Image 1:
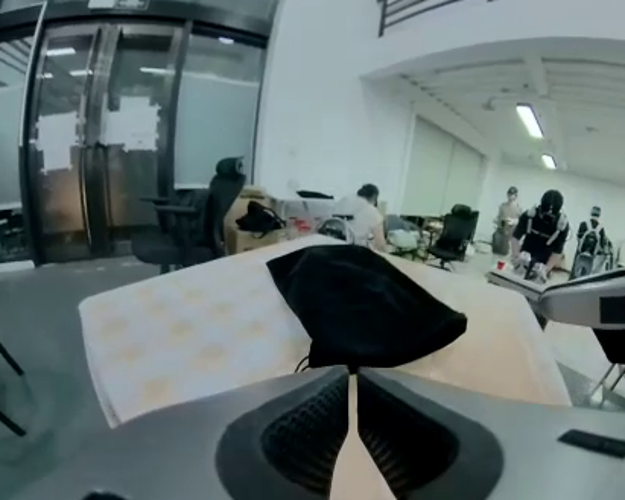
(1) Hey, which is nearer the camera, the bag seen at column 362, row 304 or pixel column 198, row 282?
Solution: bag seen at column 362, row 304
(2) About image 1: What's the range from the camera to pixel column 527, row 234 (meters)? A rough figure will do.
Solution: 1.5
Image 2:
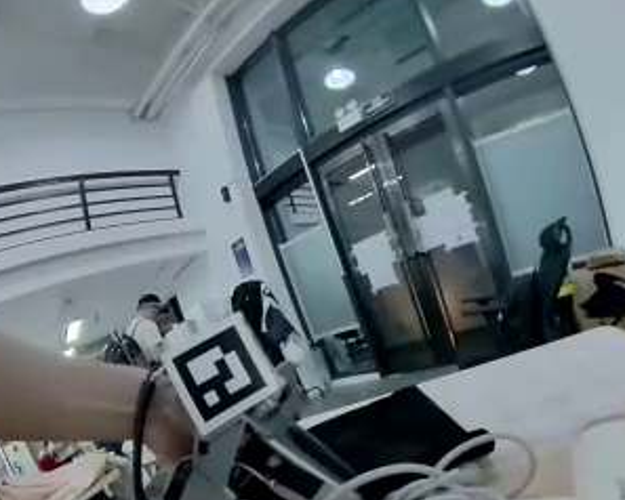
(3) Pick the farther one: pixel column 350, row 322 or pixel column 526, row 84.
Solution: pixel column 350, row 322
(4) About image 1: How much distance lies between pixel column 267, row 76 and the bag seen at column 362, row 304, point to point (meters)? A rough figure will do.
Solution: 2.8
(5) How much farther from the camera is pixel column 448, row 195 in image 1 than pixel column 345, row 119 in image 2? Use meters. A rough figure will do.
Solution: 1.1
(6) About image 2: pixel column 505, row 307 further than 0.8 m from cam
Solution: yes
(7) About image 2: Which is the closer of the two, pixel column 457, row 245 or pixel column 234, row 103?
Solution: pixel column 457, row 245
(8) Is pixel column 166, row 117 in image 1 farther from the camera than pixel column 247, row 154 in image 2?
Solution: no
